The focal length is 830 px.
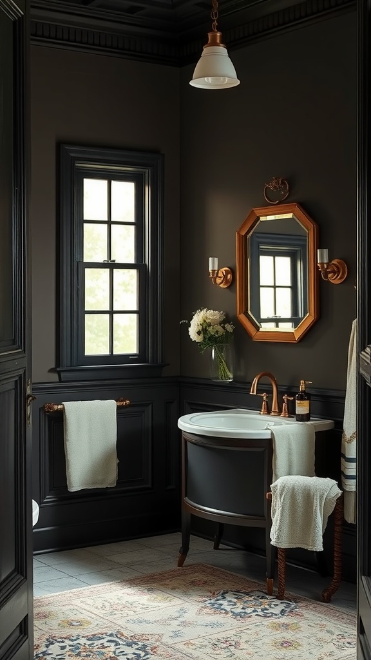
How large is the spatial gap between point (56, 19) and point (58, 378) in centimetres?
209

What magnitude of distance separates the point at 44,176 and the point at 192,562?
7.78 ft

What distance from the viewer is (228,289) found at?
4992 mm

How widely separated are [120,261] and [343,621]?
255 cm

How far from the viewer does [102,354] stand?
5148 mm

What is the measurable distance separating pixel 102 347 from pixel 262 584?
1.76 metres

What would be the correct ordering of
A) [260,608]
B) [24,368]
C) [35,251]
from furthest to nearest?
[35,251] → [260,608] → [24,368]

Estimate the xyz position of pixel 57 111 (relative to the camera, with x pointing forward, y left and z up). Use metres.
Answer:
(4.90, 0.76, 1.28)

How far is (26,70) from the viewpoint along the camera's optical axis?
275 centimetres

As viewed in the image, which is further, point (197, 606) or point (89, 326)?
point (89, 326)

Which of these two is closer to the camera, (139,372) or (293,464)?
(293,464)

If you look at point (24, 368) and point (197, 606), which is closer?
point (24, 368)

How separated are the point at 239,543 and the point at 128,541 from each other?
0.72 meters

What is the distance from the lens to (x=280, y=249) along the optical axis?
4.59 meters

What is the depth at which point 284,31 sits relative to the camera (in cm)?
454

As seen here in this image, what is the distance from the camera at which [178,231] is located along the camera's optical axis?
213 inches

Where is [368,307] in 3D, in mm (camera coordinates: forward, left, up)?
(2227, -489, 59)

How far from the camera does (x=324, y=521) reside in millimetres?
3914

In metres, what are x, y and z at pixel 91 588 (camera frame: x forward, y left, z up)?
(4.18, 0.47, -1.30)

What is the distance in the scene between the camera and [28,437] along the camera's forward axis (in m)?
2.77

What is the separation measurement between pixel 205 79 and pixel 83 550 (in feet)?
9.08

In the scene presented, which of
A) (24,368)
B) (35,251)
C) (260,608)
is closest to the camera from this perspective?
(24,368)

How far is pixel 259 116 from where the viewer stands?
4.75 meters
